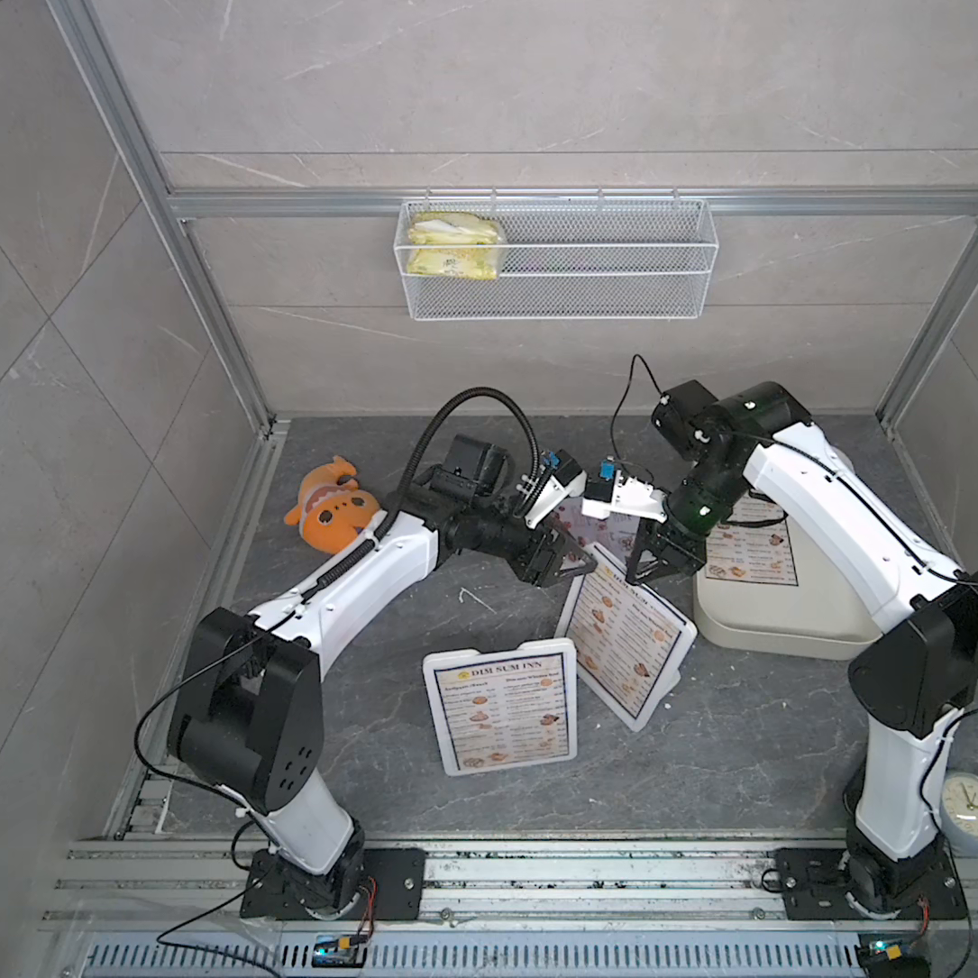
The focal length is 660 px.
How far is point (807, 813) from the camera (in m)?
0.81
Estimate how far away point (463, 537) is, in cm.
66.0
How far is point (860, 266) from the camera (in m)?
1.03
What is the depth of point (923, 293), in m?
1.07
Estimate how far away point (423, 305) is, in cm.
98.1
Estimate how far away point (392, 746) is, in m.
0.85
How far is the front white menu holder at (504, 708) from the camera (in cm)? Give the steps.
Endpoints: (430, 716), (578, 700)
True span: about 17.3 cm
Span in pixels = sqrt((578 - 430)^2 + (716 - 700)^2) = 149 px
Distance = focal length * true span / span in pixels = 660 * 17.3 / 149 = 76.6 cm
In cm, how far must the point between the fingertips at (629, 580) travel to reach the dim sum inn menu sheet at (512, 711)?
20.5
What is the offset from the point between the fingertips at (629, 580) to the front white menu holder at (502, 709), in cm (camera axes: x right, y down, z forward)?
-14.8, 15.0, 0.0
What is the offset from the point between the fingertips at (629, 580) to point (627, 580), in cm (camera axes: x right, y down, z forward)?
-0.3, -0.3, -0.9
